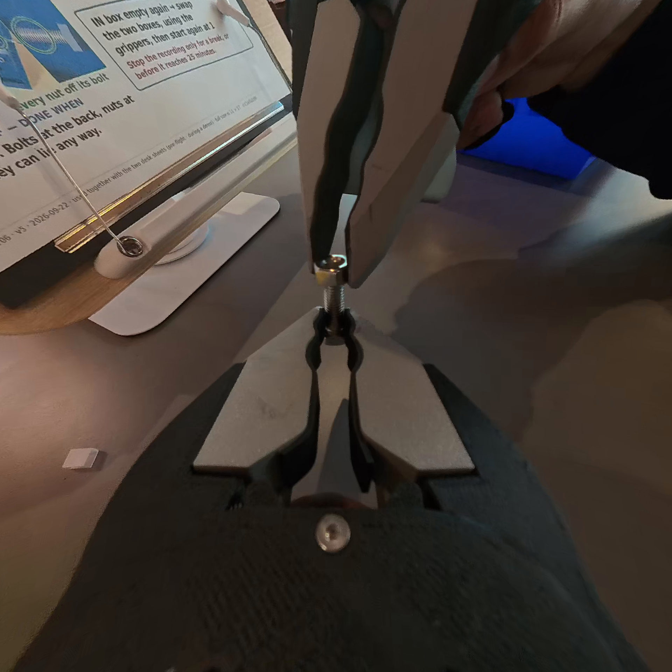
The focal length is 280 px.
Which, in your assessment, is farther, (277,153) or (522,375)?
(277,153)

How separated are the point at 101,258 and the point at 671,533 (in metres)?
0.31

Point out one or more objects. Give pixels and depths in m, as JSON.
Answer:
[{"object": "silver threaded steel bolt", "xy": [331, 301], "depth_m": 0.129}]

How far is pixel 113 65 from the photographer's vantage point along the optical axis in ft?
0.55

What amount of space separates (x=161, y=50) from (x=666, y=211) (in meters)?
0.43

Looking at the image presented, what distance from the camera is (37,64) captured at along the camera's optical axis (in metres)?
0.14

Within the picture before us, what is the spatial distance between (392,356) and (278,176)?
1.247 ft

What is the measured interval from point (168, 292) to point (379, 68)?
24.2 centimetres

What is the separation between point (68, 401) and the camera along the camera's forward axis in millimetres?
210

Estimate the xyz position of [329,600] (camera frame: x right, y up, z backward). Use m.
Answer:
(-0.001, -0.040, -0.042)

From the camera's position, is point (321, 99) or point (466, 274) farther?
point (466, 274)

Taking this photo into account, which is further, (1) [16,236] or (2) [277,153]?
(2) [277,153]

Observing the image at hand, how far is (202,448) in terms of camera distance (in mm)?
68

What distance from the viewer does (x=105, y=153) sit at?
16.2 centimetres

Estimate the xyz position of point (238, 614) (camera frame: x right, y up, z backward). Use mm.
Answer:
(-14, -41, -41)

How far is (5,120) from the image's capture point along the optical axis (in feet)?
0.45

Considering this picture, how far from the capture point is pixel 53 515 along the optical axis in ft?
0.54

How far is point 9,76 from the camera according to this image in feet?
0.45
